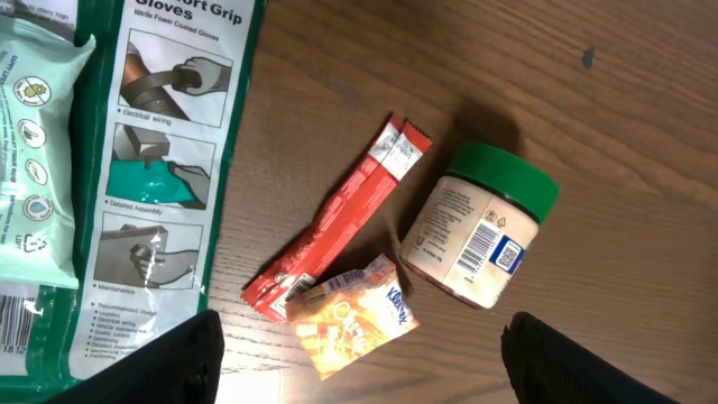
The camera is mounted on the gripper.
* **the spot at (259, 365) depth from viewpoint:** 24.5 cm
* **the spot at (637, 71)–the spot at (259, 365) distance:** 36.2 cm
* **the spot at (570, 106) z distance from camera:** 27.6 cm
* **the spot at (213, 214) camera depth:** 21.1 cm
